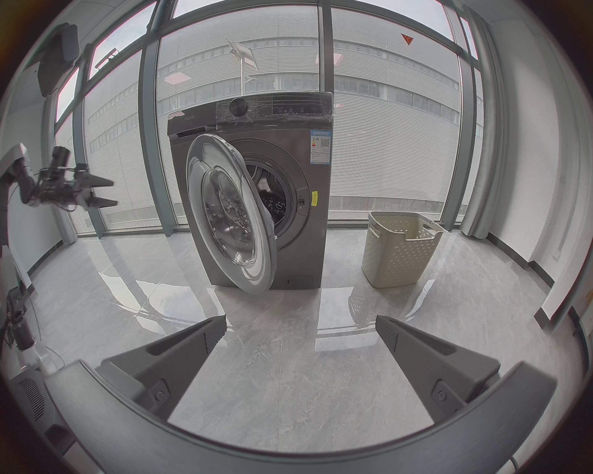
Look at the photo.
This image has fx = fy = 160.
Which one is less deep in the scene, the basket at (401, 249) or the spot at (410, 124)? The basket at (401, 249)
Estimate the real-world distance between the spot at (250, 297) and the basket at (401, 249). 75.3 cm
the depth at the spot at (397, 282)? 76.1 cm
